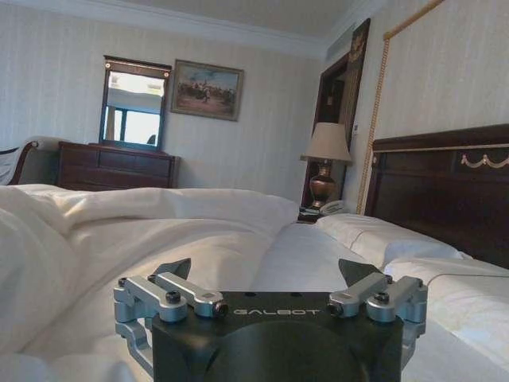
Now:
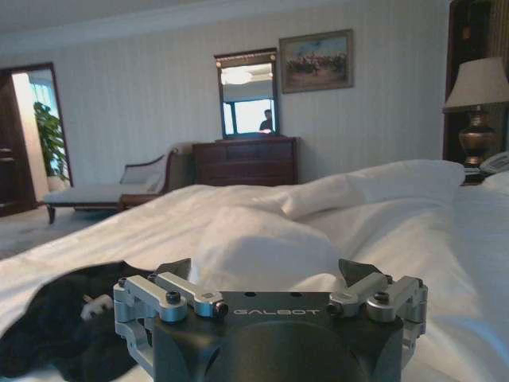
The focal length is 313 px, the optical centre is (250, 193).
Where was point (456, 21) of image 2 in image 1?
[323, 89]
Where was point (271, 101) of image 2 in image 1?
[158, 117]
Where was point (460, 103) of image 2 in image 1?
[313, 154]
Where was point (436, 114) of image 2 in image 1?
[301, 161]
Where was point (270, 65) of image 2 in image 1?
[162, 81]
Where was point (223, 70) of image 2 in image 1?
[111, 73]
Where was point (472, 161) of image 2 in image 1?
[316, 204]
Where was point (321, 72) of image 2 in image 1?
[211, 101]
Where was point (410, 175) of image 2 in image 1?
[233, 201]
